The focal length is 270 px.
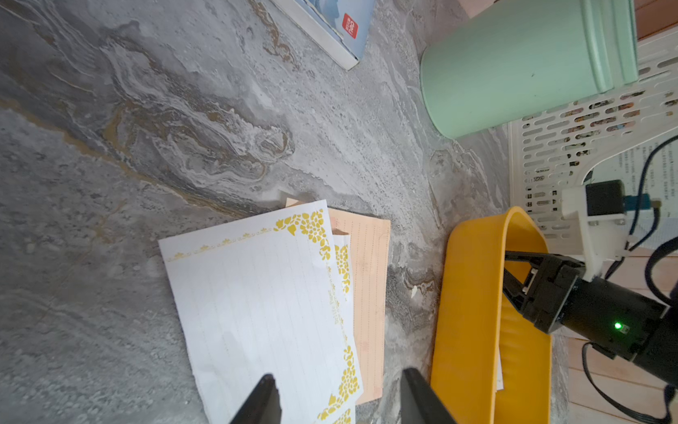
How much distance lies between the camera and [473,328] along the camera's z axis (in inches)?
9.38

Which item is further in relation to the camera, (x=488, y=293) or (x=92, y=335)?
(x=488, y=293)

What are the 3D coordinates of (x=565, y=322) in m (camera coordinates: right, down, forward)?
(0.222, 0.101, 0.261)

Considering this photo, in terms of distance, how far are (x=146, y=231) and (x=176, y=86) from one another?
2.89 inches

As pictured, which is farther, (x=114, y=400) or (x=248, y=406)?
(x=114, y=400)

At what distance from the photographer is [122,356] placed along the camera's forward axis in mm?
121

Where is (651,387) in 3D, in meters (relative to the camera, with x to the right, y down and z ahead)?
(0.617, 0.323, 0.517)

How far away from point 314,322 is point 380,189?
121 mm

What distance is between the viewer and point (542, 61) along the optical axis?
0.226m

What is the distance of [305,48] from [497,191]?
337 millimetres

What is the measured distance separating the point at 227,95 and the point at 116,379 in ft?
0.481

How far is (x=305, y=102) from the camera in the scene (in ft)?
0.660

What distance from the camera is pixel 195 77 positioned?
0.156 meters

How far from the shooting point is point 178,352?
13.5 centimetres

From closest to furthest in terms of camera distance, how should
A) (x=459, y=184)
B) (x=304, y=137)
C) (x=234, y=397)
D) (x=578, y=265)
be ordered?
(x=234, y=397) < (x=304, y=137) < (x=578, y=265) < (x=459, y=184)

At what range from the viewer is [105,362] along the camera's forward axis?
4.64 inches

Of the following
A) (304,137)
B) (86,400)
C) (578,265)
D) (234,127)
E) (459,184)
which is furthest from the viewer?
(459,184)

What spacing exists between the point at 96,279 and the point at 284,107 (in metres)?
0.137

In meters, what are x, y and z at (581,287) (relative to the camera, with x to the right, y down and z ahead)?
(0.232, 0.068, 0.256)

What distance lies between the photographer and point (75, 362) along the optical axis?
11.2cm

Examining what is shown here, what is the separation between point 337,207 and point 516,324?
296 millimetres

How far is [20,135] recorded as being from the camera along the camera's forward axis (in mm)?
111

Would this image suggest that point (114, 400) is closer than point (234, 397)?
Yes
